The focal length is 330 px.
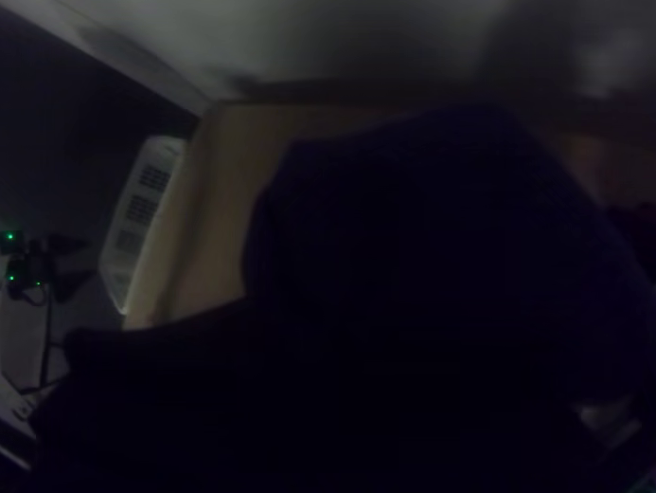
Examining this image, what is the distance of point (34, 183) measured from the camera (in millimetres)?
1020

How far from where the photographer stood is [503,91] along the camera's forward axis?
1.488ft

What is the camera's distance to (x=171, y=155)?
3.519ft

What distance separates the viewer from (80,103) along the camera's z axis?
1.121 metres

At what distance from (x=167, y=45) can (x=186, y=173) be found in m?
0.434

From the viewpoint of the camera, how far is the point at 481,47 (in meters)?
0.378

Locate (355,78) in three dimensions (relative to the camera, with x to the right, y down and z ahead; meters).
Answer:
(0.063, -0.356, 0.628)

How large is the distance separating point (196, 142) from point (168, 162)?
1.323 feet

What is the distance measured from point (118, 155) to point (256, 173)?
46.26 inches

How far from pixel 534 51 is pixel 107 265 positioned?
1.408 metres

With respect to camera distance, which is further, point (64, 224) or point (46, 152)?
point (64, 224)

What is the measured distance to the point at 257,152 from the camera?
2.050ft

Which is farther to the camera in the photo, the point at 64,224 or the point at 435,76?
the point at 64,224

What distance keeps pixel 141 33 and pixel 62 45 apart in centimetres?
80.7

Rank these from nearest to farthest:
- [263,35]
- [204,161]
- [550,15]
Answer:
[550,15] → [263,35] → [204,161]

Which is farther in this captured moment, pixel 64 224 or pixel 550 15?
pixel 64 224

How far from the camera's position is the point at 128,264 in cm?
111.5

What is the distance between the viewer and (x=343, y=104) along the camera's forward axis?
521 mm

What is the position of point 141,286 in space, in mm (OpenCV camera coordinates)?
(-510, 125, 791)

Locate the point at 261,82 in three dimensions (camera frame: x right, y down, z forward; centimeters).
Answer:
(-18.9, -47.1, 83.9)

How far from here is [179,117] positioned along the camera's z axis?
1.548 meters

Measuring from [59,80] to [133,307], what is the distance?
122.7 centimetres

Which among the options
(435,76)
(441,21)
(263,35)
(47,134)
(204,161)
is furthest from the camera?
(47,134)
